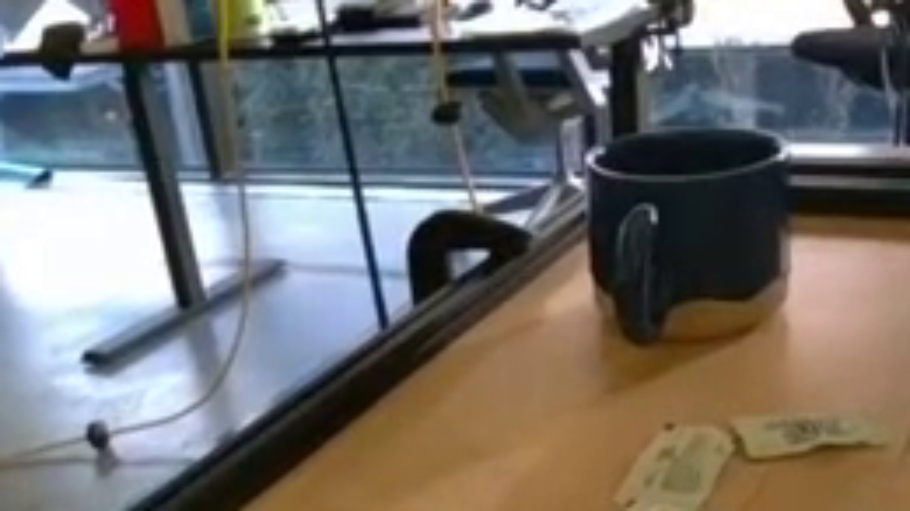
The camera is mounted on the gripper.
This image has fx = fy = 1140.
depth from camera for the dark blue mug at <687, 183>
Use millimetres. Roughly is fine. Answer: 547 mm
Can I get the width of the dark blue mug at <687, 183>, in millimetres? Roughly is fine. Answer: 99 mm
